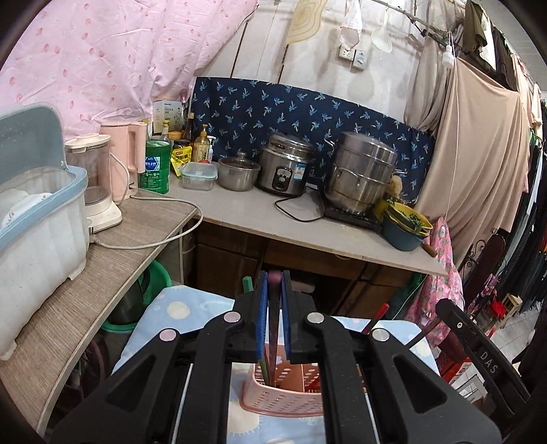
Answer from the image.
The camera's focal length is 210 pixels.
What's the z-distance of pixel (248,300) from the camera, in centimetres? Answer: about 9.7 centimetres
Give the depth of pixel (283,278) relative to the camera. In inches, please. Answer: about 4.5 inches
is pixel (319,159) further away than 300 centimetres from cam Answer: no
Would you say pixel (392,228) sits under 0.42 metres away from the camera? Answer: no
